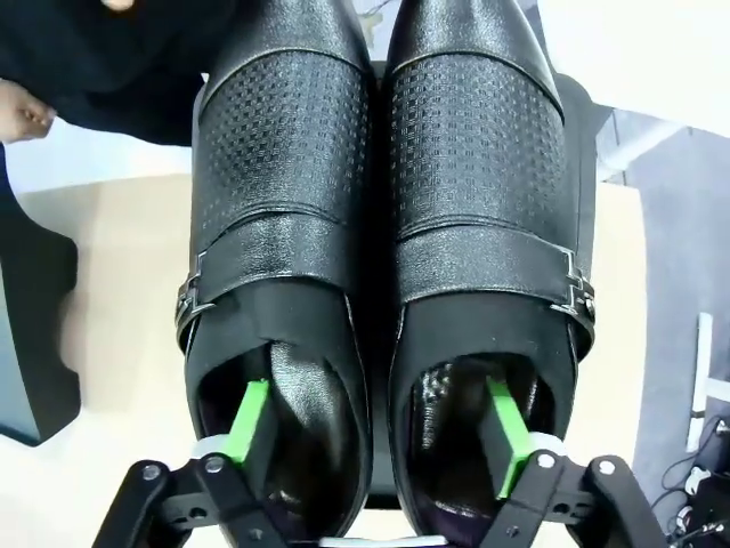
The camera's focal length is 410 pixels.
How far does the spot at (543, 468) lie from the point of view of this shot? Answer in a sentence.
From the look of it, the spot at (543, 468) is 93 mm from the camera.

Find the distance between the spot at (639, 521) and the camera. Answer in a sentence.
The spot at (639, 521) lies at roughly 73 mm from the camera.

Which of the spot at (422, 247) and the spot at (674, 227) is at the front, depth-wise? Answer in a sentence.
Of the spot at (422, 247) and the spot at (674, 227), the camera is closer to the spot at (422, 247).

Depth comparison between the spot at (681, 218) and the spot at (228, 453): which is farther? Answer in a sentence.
Depth comparison of the spot at (681, 218) and the spot at (228, 453): the farther is the spot at (681, 218).

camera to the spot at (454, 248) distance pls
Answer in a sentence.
From the look of it, the spot at (454, 248) is 118 mm from the camera.

